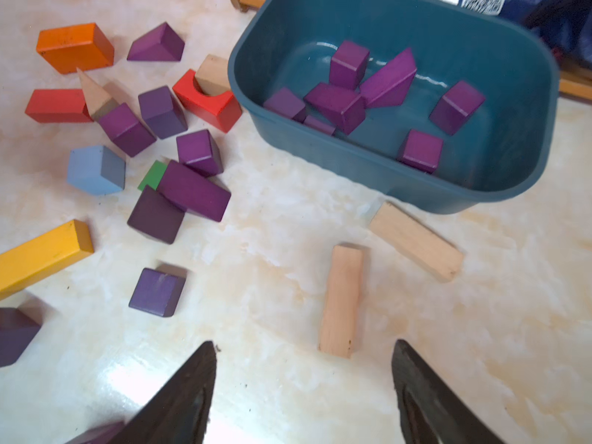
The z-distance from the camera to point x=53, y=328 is 21 centimeters.
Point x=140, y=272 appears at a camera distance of 22 centimeters.
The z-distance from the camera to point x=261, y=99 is 25 centimeters.
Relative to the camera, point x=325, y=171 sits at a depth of 24 centimeters.
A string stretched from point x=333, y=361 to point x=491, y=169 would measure 21 centimeters.
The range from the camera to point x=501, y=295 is 20 centimeters.
